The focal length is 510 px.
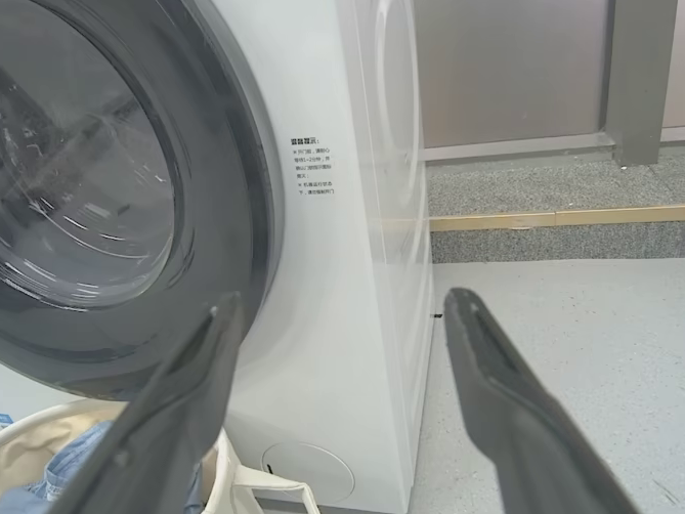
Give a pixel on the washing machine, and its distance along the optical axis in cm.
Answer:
[348, 71], 35.7 cm

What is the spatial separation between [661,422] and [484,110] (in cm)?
77.6

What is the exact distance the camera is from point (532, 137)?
1.211m

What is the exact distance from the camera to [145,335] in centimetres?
48.5

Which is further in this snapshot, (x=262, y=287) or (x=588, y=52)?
(x=588, y=52)

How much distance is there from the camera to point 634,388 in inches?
29.13

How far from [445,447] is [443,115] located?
0.803 metres

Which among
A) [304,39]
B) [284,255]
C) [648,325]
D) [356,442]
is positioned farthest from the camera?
[648,325]

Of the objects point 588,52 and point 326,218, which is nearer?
point 326,218

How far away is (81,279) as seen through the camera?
0.539 meters

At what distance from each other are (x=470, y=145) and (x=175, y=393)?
124.9 cm

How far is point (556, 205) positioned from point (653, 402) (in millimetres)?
455

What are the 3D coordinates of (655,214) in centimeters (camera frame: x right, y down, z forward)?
(61.4, -8.3, 97.6)

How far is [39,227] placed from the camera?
539mm

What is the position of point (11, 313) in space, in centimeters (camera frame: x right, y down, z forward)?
(-35.5, 6.1, 53.5)

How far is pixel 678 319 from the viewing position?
0.850m

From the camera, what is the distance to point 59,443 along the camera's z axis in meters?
0.583

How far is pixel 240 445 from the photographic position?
579mm
